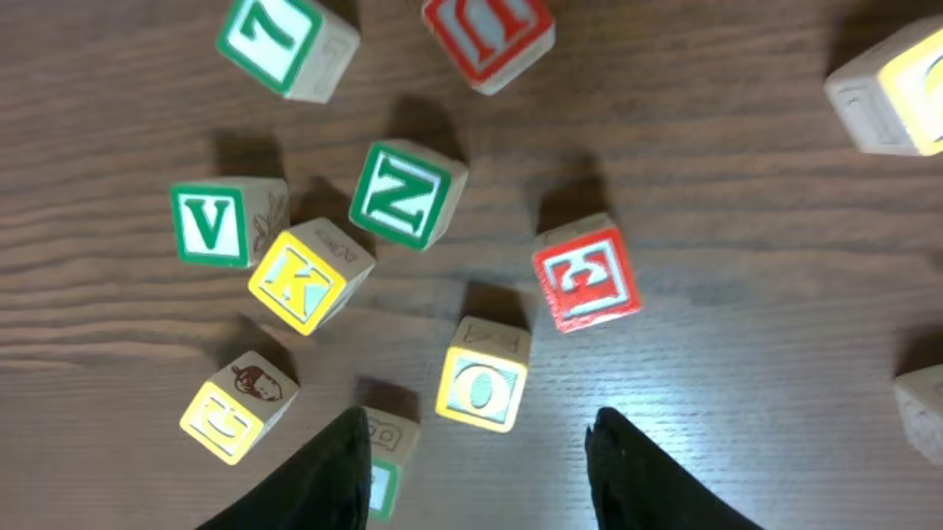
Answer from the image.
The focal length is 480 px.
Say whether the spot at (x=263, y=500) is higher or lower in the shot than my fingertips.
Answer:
Lower.
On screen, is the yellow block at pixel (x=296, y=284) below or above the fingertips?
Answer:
Above.
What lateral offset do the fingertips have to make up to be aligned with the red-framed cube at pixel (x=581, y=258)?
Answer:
3.5 centimeters to the right.
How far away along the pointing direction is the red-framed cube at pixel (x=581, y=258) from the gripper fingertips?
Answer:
7.1 centimeters.
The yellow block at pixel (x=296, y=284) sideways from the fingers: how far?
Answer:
6.5 centimeters to the left.
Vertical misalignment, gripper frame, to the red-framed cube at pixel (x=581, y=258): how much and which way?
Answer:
0.6 centimeters up.
